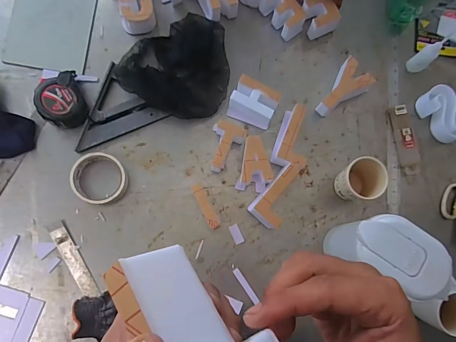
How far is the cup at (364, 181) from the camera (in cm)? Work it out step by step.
Endpoints: (333, 181), (388, 181)
Physical size ≈ 10.0 cm
Size in pixels = 388 - 333 = 55 px
Focal length ≈ 340 px
Distance from the camera = focal length * physical size / size in pixels = 340 * 10.0 / 55 = 61.8 cm
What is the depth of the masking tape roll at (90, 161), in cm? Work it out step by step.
Endpoints: (69, 178), (128, 178)
Physical size ≈ 10.2 cm
Size in pixels = 128 - 69 = 59 px
Distance from the camera = focal length * physical size / size in pixels = 340 * 10.2 / 59 = 58.8 cm
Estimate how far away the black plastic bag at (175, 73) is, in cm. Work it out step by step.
Endpoints: (113, 71), (230, 71)
Physical size ≈ 21.9 cm
Size in pixels = 230 - 113 = 117 px
Distance from the camera = focal length * physical size / size in pixels = 340 * 21.9 / 117 = 63.6 cm
